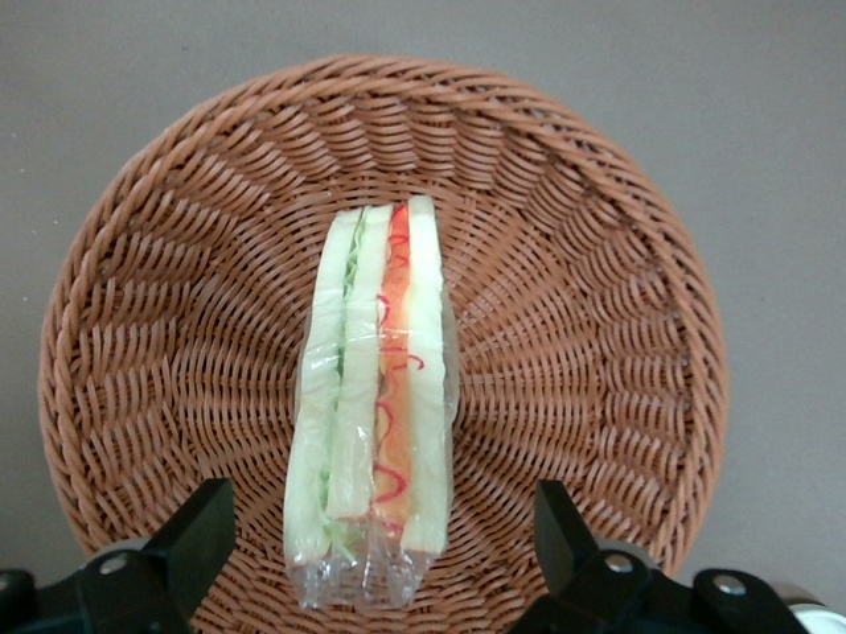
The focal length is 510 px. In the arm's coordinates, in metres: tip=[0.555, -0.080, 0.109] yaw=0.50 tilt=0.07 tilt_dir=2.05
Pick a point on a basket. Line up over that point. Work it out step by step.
Basket: at (591, 346)
Where the gripper would land: (388, 487)
Offset right in the image ≈ 0.096 m
Offset up in the image ≈ 0.031 m
Image right, in the arm's axes = (cos(yaw), sin(yaw)) = (cos(0.50), sin(0.50)) = (0.878, 0.479)
Image up, in the arm's axes = (-sin(yaw), cos(yaw)) = (-0.479, 0.878)
Move = offset right · image right + offset up · image up = 0.096 · (0.878, 0.479) + 0.031 · (-0.479, 0.878) = (0.069, 0.073) m
Target = tip + move = (0.555, -0.080) + (0.069, 0.073) = (0.624, -0.007) m
Distance to move = √(0.069² + 0.073²) = 0.100 m
Lined up to begin with (within 0.02 m)? 0.100 ≥ 0.02, so no
